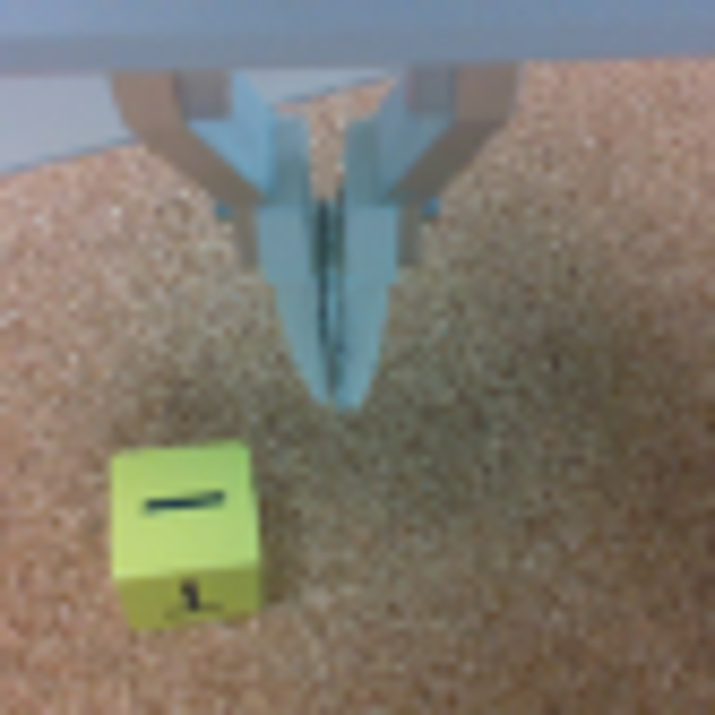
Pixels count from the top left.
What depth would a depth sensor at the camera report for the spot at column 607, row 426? 28.5cm.
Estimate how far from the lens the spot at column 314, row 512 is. 26.2cm.
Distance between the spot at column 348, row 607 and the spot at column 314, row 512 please 3.0cm.
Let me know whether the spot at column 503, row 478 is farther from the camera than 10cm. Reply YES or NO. YES.
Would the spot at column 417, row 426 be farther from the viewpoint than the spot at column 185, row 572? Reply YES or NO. YES.
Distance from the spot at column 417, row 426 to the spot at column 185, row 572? 9.4cm.
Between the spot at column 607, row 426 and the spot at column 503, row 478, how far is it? 4.0cm.
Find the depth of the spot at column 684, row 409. 29.1cm.
